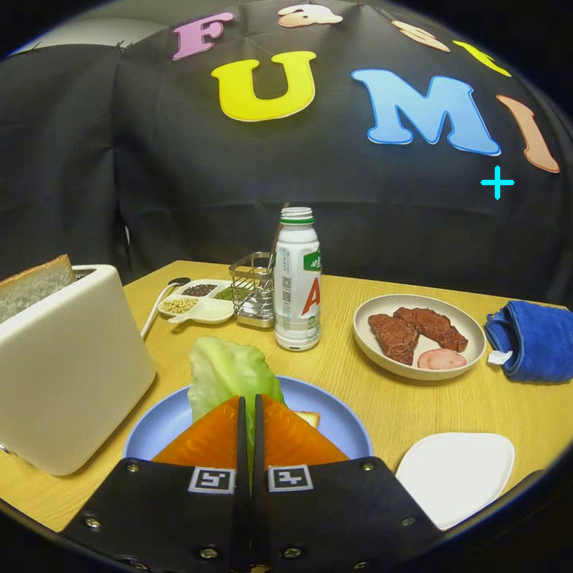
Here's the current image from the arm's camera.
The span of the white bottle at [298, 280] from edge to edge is 57 millimetres.
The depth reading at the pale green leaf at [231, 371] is 156 millimetres.
